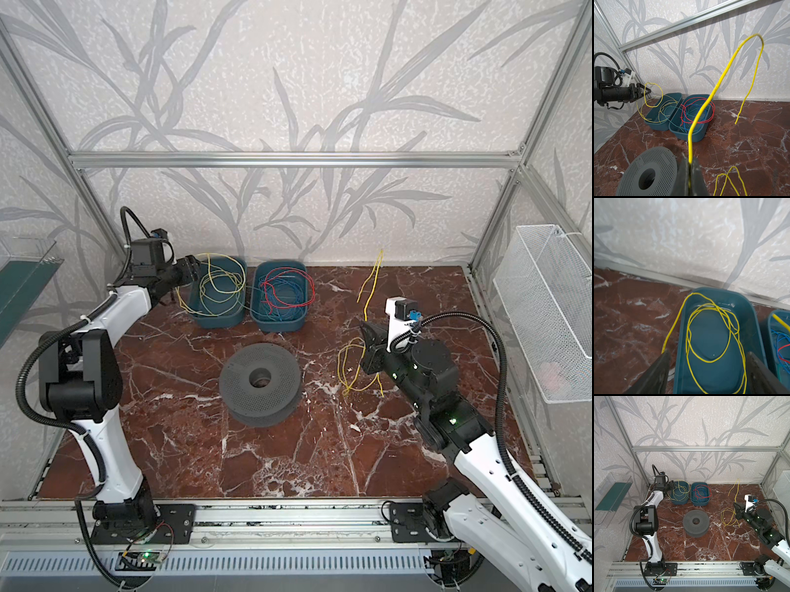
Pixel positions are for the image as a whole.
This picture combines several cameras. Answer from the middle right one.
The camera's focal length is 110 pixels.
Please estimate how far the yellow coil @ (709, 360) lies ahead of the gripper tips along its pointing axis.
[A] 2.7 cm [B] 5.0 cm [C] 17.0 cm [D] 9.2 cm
[D] 9.2 cm
